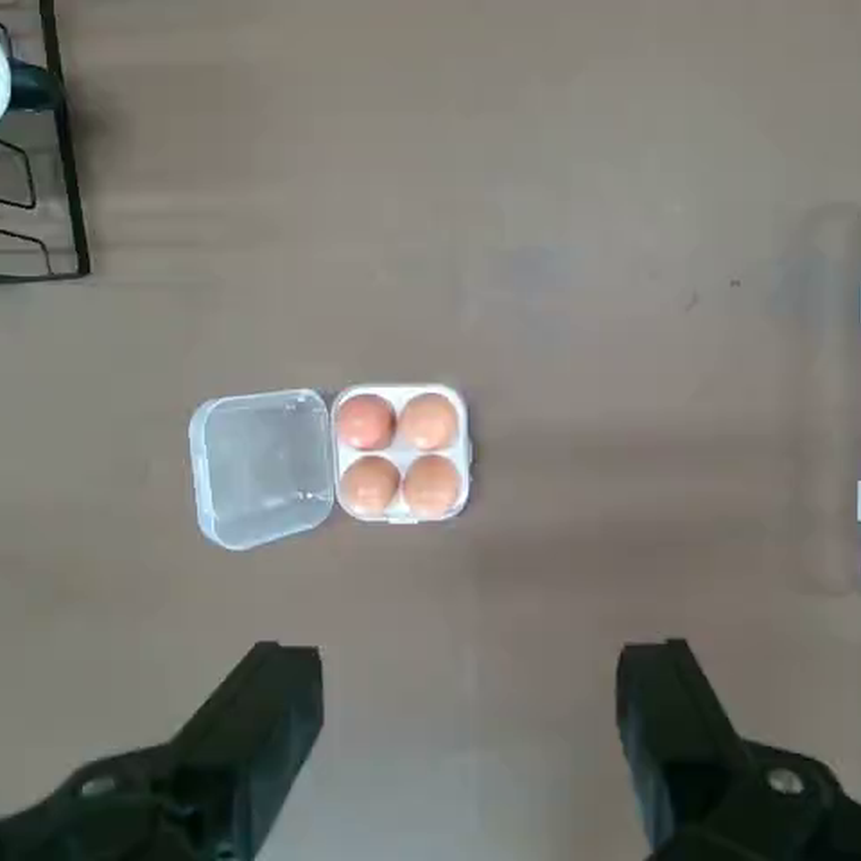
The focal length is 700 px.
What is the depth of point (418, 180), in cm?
51.8
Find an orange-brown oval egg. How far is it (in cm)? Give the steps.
Location: (366, 488)
Edges: (347, 508), (391, 464)
Span in the image = sqrt((391 - 347)^2 + (508 - 464)^2) = 62 px
Real span: about 4.5 cm
Distance = focal length * real span / span in the image = 700 * 4.5 / 62 = 50.8 cm
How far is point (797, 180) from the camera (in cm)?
50.5
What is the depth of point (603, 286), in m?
0.524
